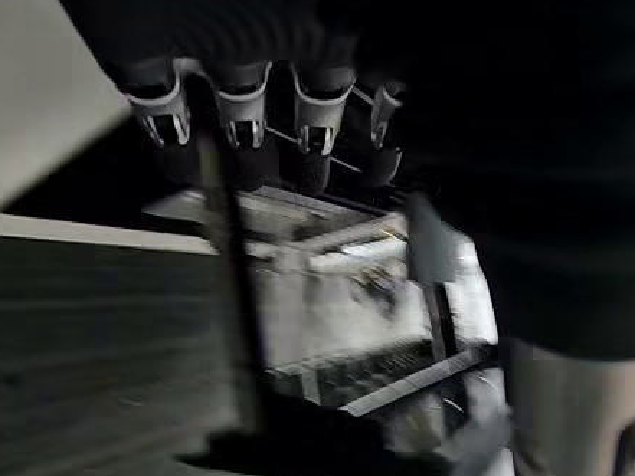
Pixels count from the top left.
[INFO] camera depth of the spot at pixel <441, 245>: 574 millimetres
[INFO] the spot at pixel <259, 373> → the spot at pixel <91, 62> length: 243 millimetres
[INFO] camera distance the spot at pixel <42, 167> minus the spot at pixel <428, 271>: -117 millimetres
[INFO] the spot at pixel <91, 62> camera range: 301 millimetres
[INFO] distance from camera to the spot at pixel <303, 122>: 151 millimetres
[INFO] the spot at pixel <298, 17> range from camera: 64 millimetres
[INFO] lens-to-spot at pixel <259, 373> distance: 338 millimetres
